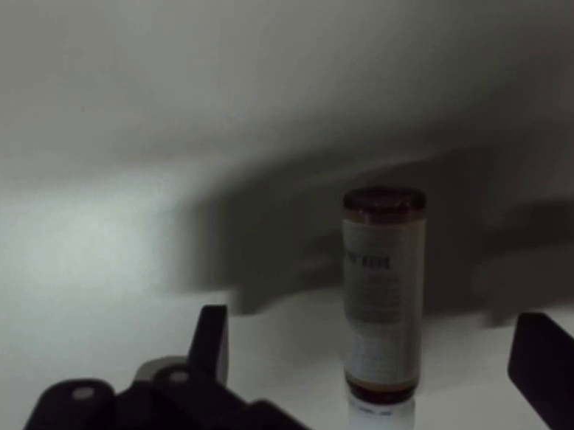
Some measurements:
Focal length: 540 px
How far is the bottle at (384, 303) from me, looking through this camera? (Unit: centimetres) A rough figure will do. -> 15
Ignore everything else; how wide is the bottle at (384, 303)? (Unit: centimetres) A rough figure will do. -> 2
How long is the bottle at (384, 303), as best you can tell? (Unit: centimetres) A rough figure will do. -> 7
